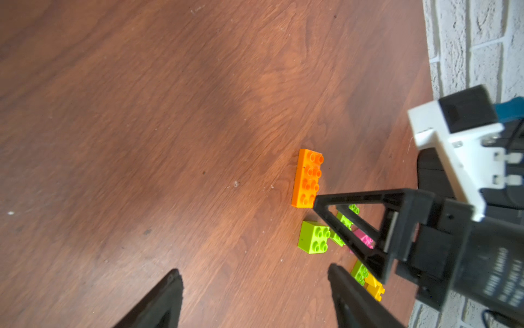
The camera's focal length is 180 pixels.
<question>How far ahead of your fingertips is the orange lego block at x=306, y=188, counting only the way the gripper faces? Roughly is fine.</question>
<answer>0.12 m</answer>
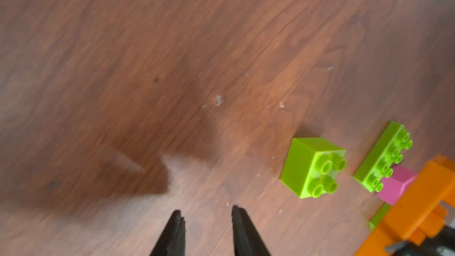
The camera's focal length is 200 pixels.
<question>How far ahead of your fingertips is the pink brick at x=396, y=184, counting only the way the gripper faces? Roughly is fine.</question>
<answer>0.09 m</answer>
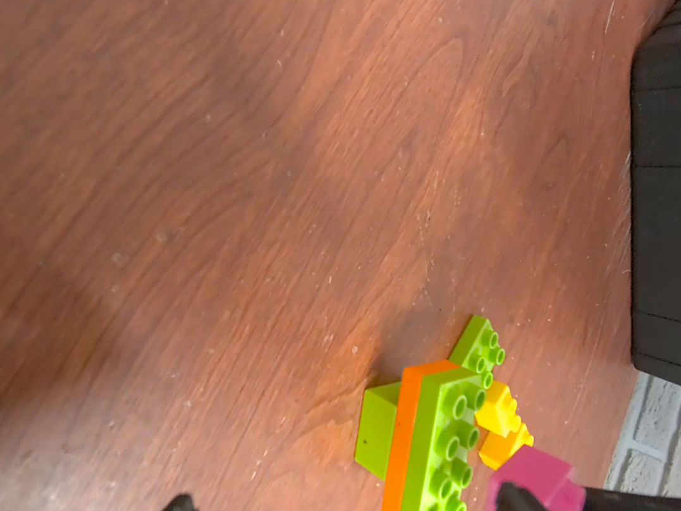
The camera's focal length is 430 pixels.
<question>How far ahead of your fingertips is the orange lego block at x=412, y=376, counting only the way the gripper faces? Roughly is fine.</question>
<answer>0.07 m</answer>
